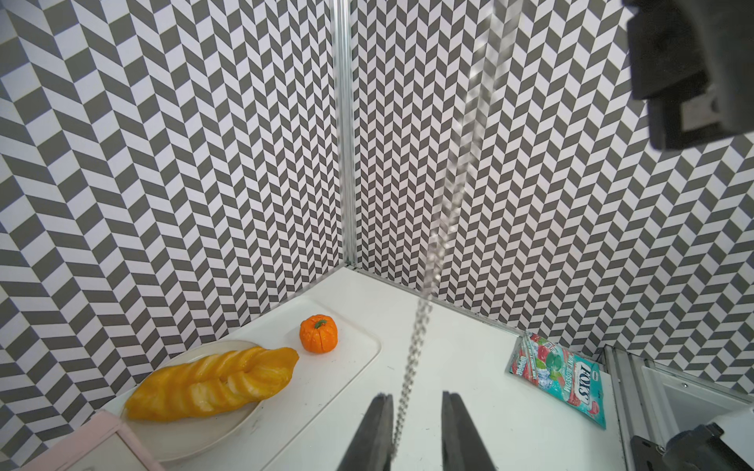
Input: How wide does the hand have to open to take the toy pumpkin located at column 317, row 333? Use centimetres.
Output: about 7.2cm
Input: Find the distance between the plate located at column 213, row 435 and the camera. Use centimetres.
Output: about 38.5cm
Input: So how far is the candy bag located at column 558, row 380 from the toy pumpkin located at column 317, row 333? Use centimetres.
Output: about 45.7cm
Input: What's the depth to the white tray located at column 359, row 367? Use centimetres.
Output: about 49.9cm
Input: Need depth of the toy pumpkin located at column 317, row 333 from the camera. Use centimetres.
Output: about 50.0cm
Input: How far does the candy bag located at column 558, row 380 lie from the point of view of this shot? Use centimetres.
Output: about 49.1cm
